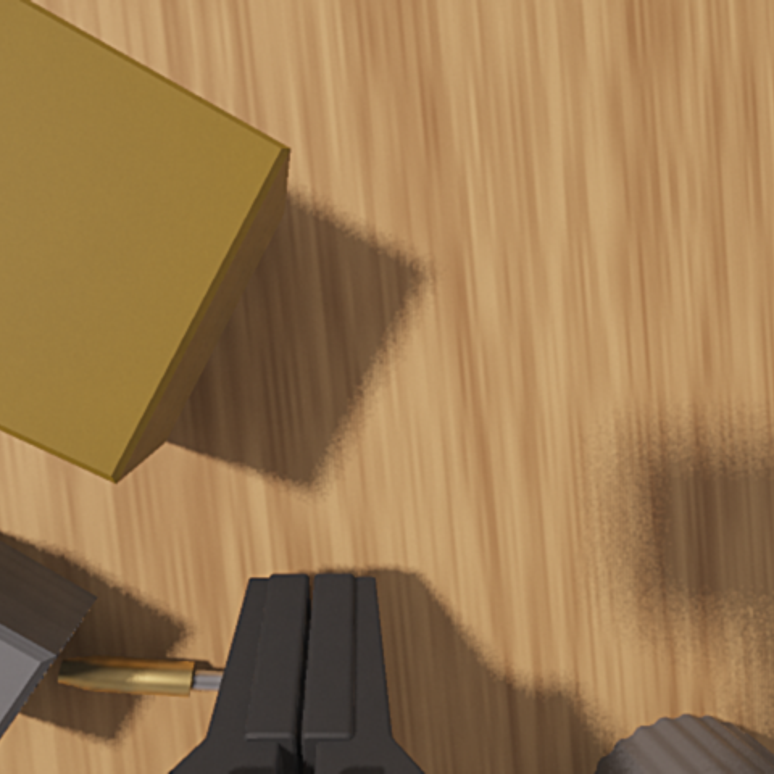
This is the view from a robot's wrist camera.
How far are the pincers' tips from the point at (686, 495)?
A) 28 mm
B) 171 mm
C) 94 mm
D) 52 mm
C) 94 mm
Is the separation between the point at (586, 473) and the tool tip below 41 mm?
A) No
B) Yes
A) No
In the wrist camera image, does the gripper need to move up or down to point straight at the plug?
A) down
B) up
A) down
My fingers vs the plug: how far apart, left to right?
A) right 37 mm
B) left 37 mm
B) left 37 mm
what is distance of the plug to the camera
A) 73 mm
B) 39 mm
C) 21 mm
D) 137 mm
D) 137 mm
